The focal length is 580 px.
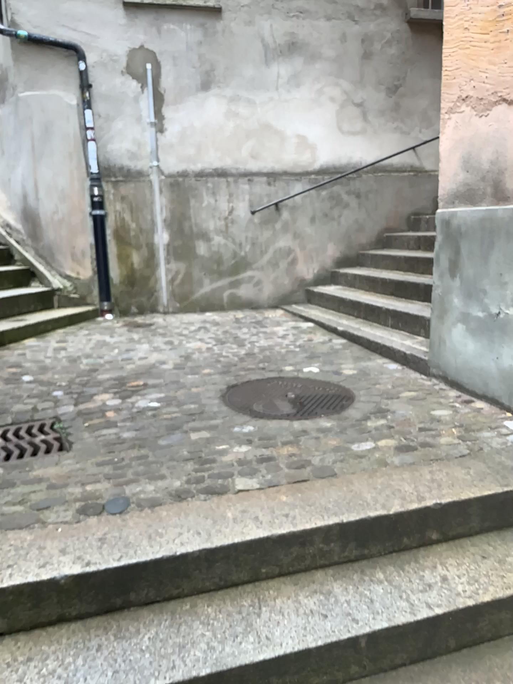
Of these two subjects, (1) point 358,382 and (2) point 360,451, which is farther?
(1) point 358,382

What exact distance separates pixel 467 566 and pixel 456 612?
227 millimetres

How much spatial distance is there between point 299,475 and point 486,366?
4.19ft

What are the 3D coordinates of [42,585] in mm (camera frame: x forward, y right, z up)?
(1597, -590, -696)

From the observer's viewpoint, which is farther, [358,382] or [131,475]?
[358,382]

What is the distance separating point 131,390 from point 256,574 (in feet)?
5.72

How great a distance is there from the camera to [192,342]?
173 inches

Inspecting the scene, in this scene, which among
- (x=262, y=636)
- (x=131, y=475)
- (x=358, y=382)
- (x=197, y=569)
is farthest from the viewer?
(x=358, y=382)

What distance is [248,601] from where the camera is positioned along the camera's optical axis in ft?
5.60

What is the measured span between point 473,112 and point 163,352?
2.47 m

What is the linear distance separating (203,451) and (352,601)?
93 centimetres

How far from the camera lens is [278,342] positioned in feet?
14.2

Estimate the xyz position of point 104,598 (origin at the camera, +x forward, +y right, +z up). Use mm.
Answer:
(1646, -432, -755)

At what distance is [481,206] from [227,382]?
5.53ft

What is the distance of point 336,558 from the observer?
1.86 metres

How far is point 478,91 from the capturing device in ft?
9.18

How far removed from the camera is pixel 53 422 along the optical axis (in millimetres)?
2861

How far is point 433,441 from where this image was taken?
248cm

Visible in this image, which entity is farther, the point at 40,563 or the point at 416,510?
the point at 416,510

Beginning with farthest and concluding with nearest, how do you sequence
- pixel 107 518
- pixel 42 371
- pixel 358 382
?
pixel 42 371 → pixel 358 382 → pixel 107 518

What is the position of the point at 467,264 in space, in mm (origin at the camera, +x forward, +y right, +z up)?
(2967, 1094, 361)

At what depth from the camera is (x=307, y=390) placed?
127 inches

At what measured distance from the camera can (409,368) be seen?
3.56 m
